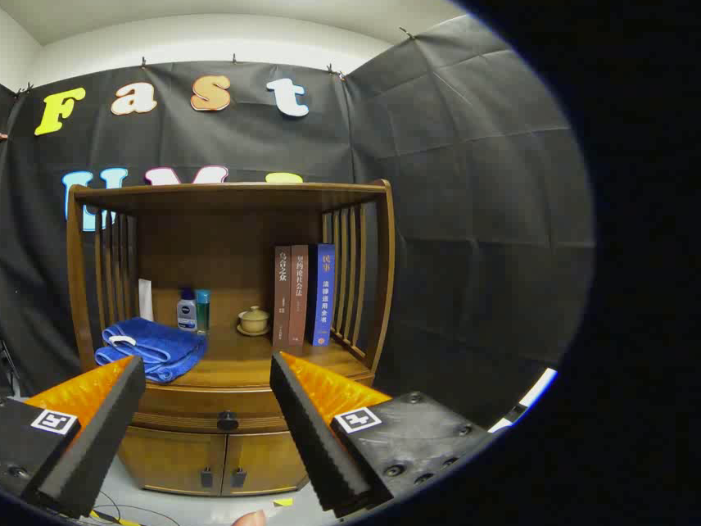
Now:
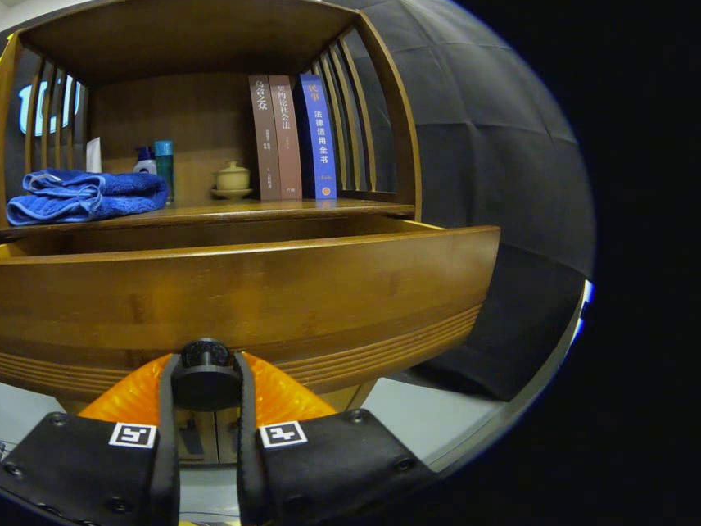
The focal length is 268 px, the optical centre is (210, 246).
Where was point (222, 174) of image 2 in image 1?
[245, 320]
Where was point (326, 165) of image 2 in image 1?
[324, 324]
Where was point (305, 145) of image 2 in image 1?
[311, 309]
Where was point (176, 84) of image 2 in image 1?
[213, 225]
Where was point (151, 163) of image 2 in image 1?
[192, 303]
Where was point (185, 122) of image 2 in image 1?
[220, 263]
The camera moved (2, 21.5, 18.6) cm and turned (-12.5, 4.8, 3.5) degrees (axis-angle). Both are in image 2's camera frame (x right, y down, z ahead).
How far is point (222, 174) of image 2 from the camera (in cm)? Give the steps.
Same point in image 1: (245, 320)
Lens distortion: too large to triangulate
Estimated depth ≈ 49.0 cm
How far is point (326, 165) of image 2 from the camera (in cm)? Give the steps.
Same point in image 1: (324, 324)
Lens distortion: too large to triangulate
Estimated depth ≈ 40.3 cm
